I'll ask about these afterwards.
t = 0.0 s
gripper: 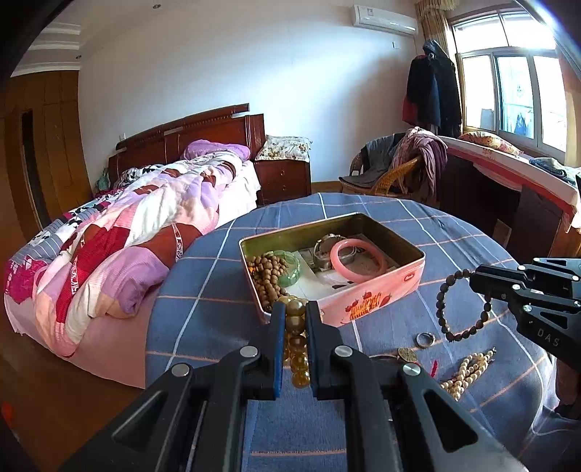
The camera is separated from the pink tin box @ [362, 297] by 21cm.
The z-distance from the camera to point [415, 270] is 22cm.
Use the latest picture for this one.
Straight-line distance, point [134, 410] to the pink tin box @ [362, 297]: 20cm.
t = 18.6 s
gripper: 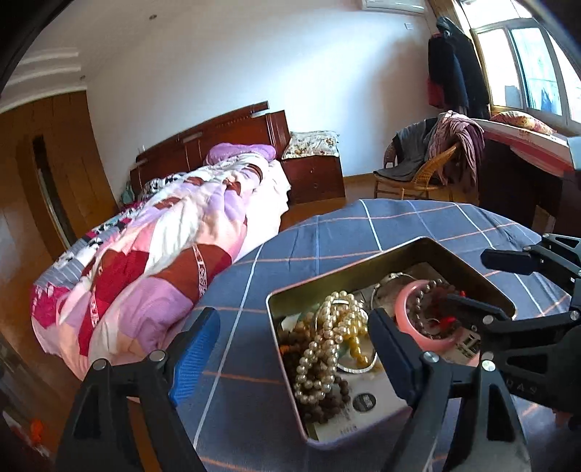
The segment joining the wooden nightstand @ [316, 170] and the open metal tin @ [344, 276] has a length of 185cm.
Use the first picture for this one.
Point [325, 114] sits 206cm from the camera.
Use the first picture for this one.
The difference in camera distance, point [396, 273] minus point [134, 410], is 17cm.
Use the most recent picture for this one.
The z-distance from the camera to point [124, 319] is 37cm.
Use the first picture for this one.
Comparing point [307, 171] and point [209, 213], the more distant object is point [307, 171].
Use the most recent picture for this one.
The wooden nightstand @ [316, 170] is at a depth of 192cm.
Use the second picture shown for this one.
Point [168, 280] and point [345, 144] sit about 219cm from each other.
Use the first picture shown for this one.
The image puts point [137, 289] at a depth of 41cm.
